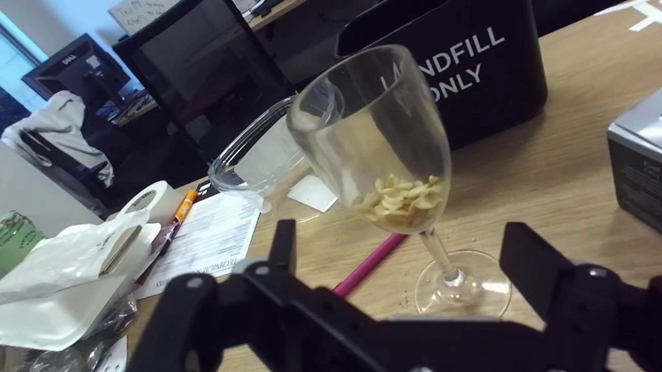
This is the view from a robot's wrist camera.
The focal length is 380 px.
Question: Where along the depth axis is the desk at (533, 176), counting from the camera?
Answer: 37.3 centimeters

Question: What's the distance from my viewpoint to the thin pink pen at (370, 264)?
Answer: 39.1 centimeters

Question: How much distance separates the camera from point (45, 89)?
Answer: 307.2 centimeters

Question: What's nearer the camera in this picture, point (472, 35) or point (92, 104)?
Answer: point (472, 35)

